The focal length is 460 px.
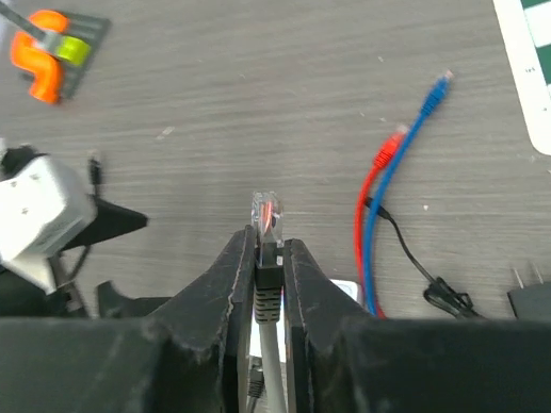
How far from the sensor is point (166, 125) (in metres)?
0.537

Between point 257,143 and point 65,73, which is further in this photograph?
point 65,73

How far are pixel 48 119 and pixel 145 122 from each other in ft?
0.630

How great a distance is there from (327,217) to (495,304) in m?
0.151

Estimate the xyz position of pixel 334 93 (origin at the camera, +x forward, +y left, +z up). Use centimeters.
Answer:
(44.4, -5.7, 11.0)

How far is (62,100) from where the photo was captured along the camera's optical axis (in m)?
0.648

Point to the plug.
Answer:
[265,217]

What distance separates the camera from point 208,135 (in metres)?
0.502

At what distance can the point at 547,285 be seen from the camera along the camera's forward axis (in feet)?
0.983

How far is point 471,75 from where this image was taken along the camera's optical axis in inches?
15.18

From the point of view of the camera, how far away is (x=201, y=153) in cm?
49.9

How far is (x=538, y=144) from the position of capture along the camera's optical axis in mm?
346

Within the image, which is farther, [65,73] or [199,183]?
[65,73]

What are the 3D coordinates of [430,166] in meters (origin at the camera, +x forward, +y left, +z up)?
(0.381, -0.128, 0.033)

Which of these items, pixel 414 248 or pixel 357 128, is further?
pixel 357 128

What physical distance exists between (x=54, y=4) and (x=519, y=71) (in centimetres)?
69.9

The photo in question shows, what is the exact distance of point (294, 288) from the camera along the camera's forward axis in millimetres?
99

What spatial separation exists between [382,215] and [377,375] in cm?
36.3
